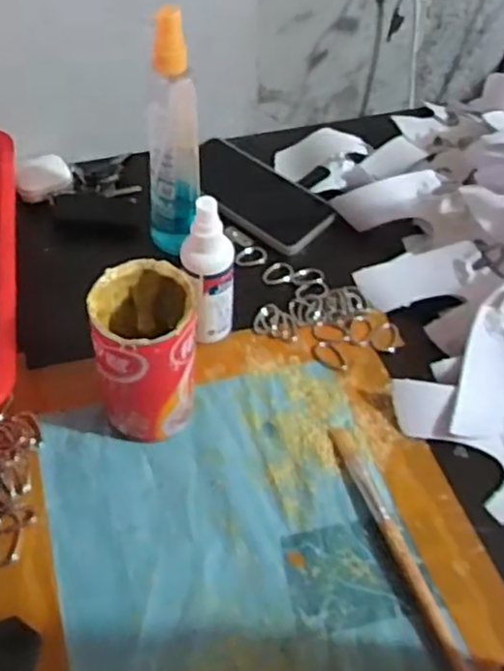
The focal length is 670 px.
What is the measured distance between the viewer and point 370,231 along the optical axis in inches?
24.84

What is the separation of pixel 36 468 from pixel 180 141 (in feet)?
0.854

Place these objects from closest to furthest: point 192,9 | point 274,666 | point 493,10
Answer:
point 274,666, point 192,9, point 493,10

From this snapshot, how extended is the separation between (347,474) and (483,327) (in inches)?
6.01

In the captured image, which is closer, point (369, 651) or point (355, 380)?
point (369, 651)

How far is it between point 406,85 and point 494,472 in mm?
551

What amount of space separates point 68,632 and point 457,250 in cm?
39.4

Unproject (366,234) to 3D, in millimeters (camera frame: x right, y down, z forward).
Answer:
(108, -96, 634)

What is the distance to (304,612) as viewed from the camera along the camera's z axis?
420 millimetres

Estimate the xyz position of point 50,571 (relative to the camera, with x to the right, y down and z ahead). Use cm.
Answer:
(-12.3, 14.3, 42.1)

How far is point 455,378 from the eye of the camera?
502 mm

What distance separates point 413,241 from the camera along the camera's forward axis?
0.599 meters

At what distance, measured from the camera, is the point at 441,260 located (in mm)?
559

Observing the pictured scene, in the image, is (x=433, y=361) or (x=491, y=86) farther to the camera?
(x=491, y=86)

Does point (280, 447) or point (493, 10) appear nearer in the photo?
point (280, 447)

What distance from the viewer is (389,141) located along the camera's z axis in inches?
26.29

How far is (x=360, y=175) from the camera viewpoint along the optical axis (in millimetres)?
586

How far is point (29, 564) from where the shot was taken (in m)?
0.422

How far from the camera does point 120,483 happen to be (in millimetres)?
455

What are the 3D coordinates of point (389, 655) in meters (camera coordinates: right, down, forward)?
(0.078, 0.182, 0.411)

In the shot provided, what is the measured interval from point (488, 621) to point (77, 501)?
262 mm

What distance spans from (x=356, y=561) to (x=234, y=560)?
76mm

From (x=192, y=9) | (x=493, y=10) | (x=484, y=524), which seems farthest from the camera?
(x=493, y=10)
